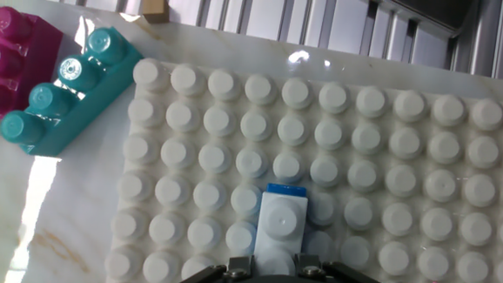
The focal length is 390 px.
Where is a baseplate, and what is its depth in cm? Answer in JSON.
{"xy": [424, 168], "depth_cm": 32.9}
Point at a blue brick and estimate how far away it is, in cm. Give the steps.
Location: (43, 127)
Edges: (20, 145), (128, 42)
Size in pixels = √((128 - 20)² + (145 - 42)²) = 149 px
Real size ≈ 12.2 cm
Depth = focal length × real size / size in pixels = 390 × 12.2 / 149 = 31.9 cm
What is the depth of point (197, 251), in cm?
32.5
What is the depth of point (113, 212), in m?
0.36
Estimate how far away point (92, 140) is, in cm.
36.8
